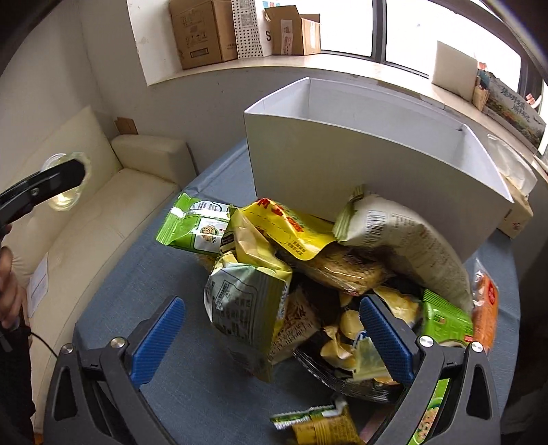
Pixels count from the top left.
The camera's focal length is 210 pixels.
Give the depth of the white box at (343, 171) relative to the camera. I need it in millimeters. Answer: That's 181 mm.
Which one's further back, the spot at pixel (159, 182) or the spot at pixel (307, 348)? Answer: the spot at pixel (159, 182)
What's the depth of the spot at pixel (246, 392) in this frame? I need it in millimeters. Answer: Roughly 142 mm.
